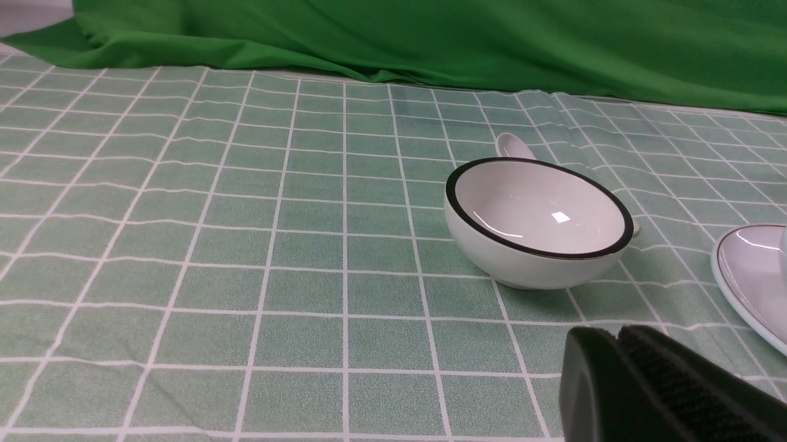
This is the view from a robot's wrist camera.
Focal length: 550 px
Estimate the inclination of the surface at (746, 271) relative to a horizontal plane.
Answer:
15 deg
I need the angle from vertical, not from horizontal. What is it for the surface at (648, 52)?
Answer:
4 deg
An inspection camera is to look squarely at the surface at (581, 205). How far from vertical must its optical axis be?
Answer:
48 deg
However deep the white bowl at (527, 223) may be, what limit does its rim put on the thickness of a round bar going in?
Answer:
0.11m
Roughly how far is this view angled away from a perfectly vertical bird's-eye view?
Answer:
56 deg
